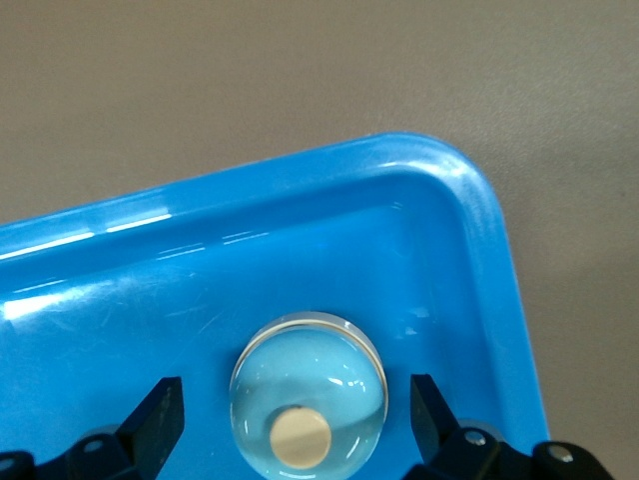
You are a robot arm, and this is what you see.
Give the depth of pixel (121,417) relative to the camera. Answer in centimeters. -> 17 cm
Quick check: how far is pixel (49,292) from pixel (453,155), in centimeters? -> 18 cm
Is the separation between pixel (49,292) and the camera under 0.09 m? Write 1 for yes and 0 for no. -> 0
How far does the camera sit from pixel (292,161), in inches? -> 5 in
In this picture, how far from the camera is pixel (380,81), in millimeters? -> 164 mm
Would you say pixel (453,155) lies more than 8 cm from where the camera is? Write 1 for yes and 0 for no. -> 1
